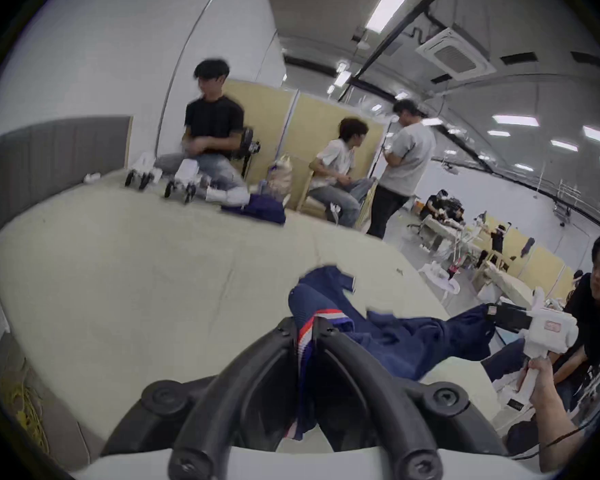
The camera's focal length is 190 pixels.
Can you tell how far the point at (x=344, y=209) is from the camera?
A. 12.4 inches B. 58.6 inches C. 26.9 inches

B. 58.6 inches

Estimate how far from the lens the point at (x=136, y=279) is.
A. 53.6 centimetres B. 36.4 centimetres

B. 36.4 centimetres

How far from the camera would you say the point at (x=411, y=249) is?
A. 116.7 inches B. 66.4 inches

A. 116.7 inches

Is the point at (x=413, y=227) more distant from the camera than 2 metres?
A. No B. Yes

B. Yes

